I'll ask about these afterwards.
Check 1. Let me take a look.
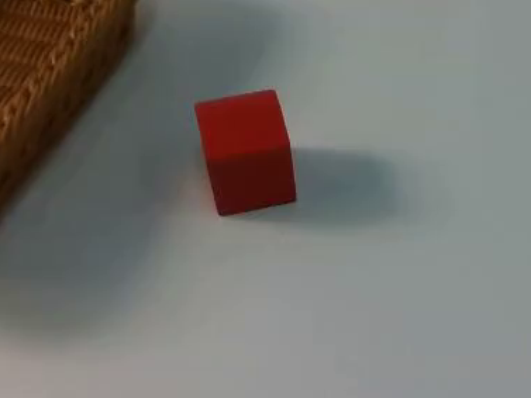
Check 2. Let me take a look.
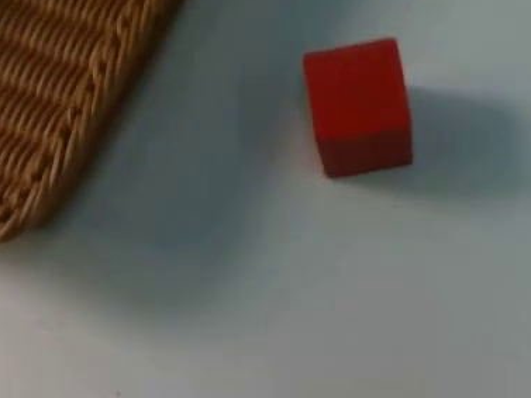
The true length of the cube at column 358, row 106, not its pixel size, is 6.9 cm.
